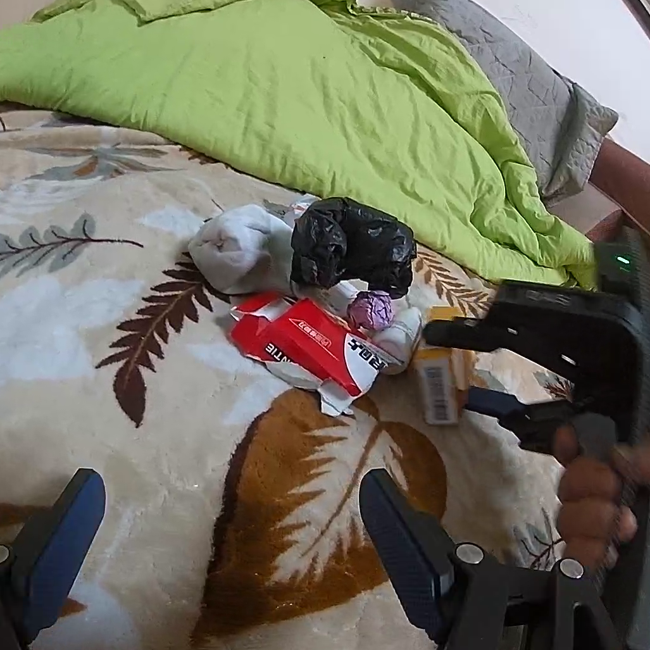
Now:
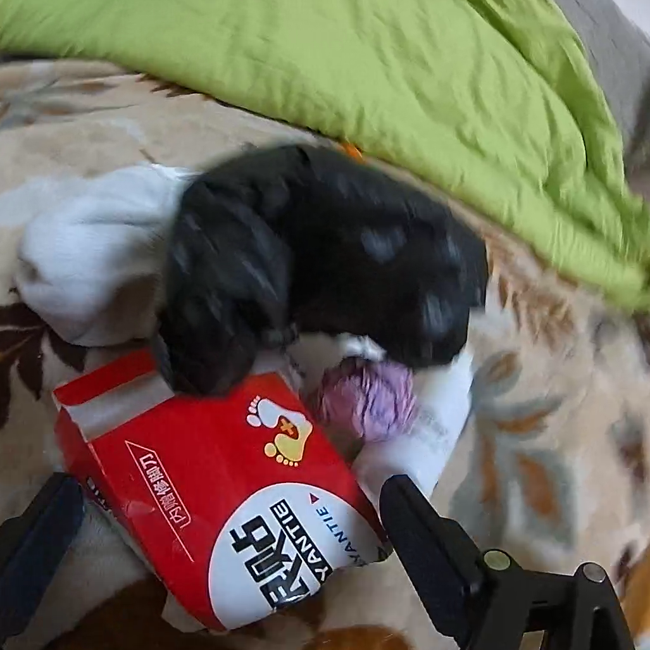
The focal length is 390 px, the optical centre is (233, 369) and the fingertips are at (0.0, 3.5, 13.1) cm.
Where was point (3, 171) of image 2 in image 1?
[151, 198]
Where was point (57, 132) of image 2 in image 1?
[167, 180]
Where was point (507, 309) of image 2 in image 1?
[443, 298]
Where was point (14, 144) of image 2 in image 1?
[149, 183]
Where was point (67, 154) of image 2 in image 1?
[179, 195]
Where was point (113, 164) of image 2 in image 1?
[203, 206]
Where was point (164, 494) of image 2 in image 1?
[315, 335]
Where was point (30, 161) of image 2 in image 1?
[163, 196]
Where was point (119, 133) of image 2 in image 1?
[199, 187]
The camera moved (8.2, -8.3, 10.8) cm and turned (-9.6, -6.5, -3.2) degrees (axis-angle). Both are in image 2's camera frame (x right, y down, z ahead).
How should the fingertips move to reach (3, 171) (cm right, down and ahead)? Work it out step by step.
Same point in image 1: (151, 198)
Lens distortion: too large to triangulate
Depth by eye ≈ 14.1 cm
Right of the camera ≈ -10.7 cm
Down from the camera ≈ -9.2 cm
Offset = (right, down, depth) - fingertips = (-10.7, -9.2, 14.1) - (0.0, 3.5, 13.1) = (-10.7, -12.7, 1.0) cm
Between the fingers? no
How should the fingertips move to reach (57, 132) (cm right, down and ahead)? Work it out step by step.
Same point in image 1: (167, 180)
Lens distortion: too large to triangulate
Depth by eye ≈ 16.4 cm
Right of the camera ≈ -9.4 cm
Down from the camera ≈ -12.6 cm
Offset = (right, down, depth) - fingertips = (-9.4, -12.6, 16.4) - (0.0, 3.5, 13.1) = (-9.4, -16.1, 3.3) cm
Between the fingers? no
